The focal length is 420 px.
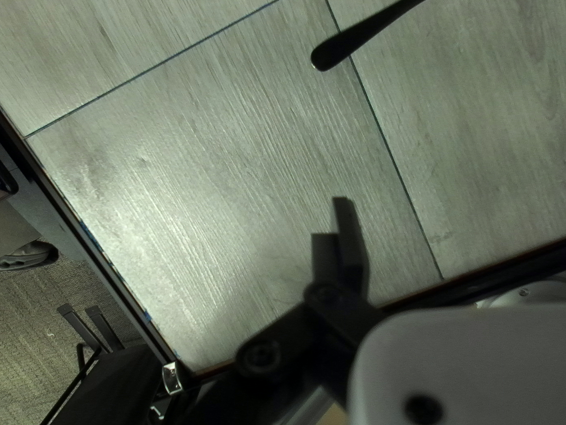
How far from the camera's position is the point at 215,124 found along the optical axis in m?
0.388

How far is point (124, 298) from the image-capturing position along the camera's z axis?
18.81 inches

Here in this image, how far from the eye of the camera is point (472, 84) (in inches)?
13.88

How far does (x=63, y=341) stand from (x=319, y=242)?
1.831 meters

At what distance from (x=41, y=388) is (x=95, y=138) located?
178.0 cm

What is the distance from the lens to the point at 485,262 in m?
0.414

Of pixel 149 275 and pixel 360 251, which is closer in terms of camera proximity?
pixel 360 251

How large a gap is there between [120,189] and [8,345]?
1.666 metres

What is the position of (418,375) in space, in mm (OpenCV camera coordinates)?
(23, 28, 72)

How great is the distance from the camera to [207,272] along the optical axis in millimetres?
450

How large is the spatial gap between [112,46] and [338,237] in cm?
33.2

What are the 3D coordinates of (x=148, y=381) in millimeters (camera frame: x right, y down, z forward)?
(-414, 522, 1334)

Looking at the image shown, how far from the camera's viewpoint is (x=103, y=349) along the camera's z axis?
1.652 metres

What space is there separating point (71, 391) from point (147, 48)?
149.3cm

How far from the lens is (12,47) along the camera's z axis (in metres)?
0.381

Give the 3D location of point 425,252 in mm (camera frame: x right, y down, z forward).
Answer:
(142, 40, 416)

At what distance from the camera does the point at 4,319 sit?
165.9 cm

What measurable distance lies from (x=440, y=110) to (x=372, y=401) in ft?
1.114

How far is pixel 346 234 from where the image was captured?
0.408 ft

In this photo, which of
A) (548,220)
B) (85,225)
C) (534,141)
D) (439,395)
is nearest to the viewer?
(439,395)

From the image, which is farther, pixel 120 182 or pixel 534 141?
pixel 120 182

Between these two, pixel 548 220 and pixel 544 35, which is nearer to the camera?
pixel 544 35

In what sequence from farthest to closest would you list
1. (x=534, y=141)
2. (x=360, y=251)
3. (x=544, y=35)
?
(x=534, y=141) > (x=544, y=35) > (x=360, y=251)
